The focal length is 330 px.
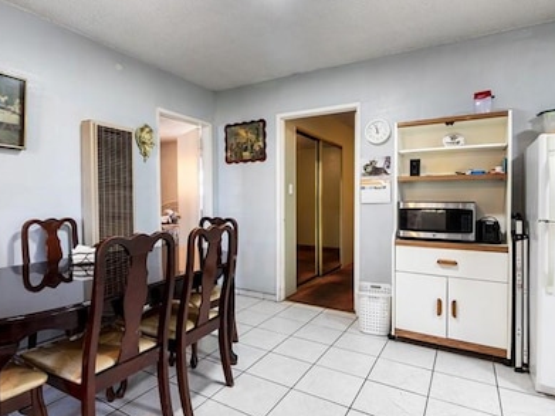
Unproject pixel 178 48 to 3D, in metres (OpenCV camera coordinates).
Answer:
(-0.93, -1.46, 2.97)

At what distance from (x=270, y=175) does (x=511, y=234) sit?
232 cm

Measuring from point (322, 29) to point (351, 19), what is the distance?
0.24m

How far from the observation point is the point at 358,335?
3027 millimetres

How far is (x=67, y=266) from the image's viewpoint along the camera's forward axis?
2062mm

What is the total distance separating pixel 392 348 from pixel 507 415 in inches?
34.8

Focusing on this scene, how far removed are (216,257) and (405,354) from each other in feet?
5.63

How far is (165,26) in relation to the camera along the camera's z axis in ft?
8.42

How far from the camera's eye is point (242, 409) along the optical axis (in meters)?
1.92

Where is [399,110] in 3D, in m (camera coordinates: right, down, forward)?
(1.14, -0.93, 3.27)

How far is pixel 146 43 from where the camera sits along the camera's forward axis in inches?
112

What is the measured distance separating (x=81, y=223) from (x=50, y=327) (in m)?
1.67

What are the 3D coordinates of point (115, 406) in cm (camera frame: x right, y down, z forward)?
(-96, 116, 190)

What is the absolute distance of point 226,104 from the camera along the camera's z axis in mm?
4201

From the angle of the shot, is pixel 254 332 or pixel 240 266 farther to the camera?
pixel 240 266

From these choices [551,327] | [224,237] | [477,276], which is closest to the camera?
[551,327]

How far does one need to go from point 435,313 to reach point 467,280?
356 millimetres

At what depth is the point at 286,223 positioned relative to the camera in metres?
4.04

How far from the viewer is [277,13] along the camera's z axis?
8.01 ft

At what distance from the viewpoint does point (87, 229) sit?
264 cm

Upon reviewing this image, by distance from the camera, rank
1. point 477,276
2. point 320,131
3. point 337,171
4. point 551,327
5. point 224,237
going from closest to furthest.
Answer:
point 551,327
point 477,276
point 224,237
point 320,131
point 337,171

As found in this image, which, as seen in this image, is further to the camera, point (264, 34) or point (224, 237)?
point (224, 237)

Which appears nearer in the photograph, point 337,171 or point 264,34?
point 264,34
